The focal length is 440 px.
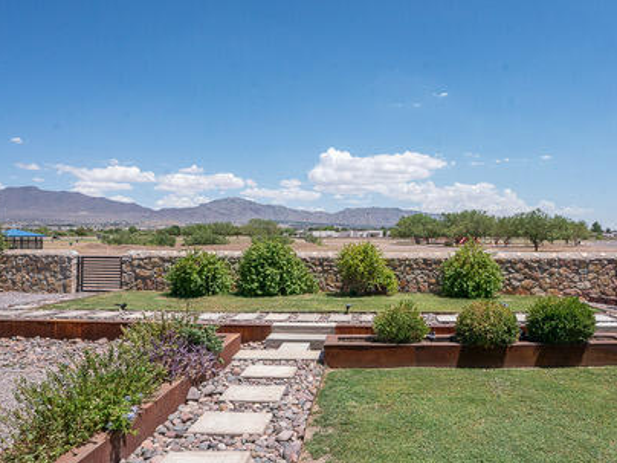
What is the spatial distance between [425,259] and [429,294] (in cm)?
92

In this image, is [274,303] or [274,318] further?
[274,303]

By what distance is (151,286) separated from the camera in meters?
12.3

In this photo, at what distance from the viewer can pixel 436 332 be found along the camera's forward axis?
613cm

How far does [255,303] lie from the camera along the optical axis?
9616 millimetres

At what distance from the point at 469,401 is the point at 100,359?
3303mm

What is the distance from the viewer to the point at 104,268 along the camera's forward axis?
12.7 meters

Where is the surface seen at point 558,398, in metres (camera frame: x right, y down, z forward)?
(2.41, 1.61, 3.95)

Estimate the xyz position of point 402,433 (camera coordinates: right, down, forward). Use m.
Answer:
(0.75, 1.58, 3.39)

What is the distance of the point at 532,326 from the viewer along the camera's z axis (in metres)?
5.24

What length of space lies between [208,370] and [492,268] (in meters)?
7.28

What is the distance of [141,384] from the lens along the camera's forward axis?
3.80 metres

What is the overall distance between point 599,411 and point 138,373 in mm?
3989

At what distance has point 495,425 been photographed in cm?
343

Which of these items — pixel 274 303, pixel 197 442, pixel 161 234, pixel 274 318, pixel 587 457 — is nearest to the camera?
pixel 587 457

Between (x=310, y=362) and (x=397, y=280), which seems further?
(x=397, y=280)

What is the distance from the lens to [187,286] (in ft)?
35.7

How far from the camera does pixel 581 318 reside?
16.1 ft

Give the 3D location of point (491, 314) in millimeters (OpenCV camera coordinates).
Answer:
(2212, 1002, 5053)

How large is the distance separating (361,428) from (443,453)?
733 mm

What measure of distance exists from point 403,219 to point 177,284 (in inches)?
1712

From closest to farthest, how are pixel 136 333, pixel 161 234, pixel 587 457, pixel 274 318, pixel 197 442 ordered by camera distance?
1. pixel 587 457
2. pixel 197 442
3. pixel 136 333
4. pixel 274 318
5. pixel 161 234
